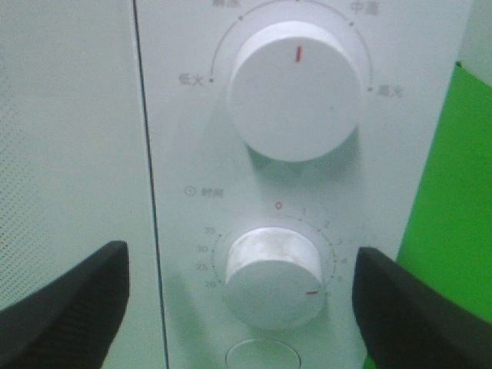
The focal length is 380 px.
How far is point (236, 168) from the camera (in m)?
0.130
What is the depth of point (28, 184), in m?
0.137
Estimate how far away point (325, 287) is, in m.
0.156
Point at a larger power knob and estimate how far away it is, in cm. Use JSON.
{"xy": [296, 91], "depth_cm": 10.2}
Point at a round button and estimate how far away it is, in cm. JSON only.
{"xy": [261, 356], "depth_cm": 17.8}
